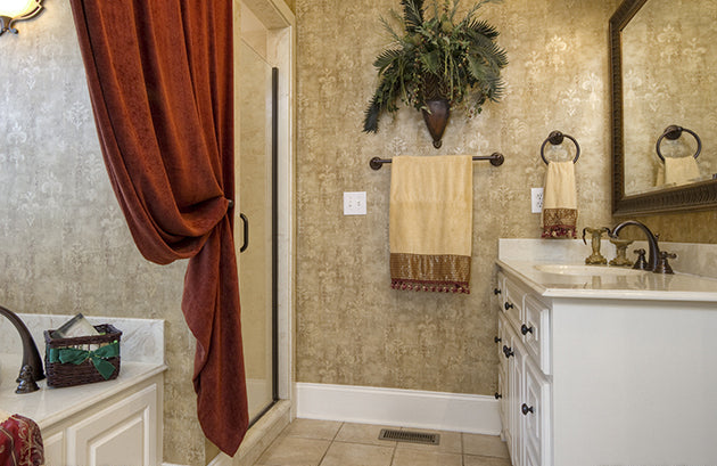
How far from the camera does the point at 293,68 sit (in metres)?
2.60

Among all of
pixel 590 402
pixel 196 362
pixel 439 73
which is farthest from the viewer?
pixel 439 73

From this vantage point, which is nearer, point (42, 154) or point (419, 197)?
point (42, 154)

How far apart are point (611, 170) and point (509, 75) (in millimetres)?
678

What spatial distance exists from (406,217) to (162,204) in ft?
4.52

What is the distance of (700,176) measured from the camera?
5.42ft

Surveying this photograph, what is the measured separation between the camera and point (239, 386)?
5.71 ft

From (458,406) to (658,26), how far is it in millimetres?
1929

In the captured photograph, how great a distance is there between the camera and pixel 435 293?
2.56 meters

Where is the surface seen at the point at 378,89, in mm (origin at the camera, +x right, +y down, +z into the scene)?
(103, -754, 2505)

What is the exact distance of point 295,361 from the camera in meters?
2.69

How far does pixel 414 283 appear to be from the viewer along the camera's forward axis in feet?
8.08

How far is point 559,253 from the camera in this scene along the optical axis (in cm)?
242

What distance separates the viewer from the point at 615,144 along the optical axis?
2.32 meters

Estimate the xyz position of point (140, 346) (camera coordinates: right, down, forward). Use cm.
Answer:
(-76, 40, 167)

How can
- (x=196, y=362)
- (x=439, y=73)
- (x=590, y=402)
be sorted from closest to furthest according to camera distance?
(x=590, y=402) → (x=196, y=362) → (x=439, y=73)

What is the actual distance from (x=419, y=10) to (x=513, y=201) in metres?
1.08

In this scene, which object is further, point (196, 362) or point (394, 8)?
point (394, 8)

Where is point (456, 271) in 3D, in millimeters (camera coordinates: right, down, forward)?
(481, 188, 2404)

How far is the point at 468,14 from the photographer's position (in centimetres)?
236

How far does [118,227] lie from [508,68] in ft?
6.44

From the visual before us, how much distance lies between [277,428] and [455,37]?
2.10 m

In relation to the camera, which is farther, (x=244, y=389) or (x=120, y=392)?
(x=244, y=389)
